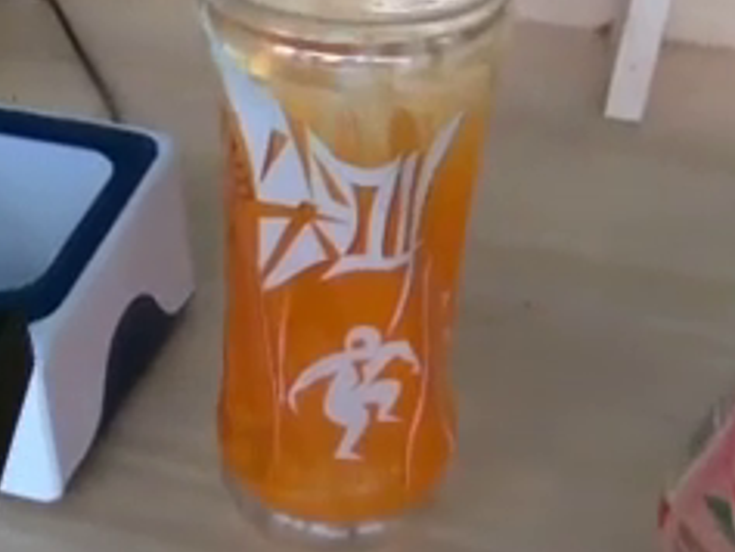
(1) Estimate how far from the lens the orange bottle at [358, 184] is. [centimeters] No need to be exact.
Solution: Close to 21 cm.
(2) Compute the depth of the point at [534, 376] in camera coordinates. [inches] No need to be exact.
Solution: Roughly 14 in from the viewpoint.
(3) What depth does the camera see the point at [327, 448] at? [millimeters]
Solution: About 263 mm.
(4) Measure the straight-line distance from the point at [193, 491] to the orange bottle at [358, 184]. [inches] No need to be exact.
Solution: I'd say 6 in.
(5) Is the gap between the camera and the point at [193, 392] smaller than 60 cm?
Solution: yep
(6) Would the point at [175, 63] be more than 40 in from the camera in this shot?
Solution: nope
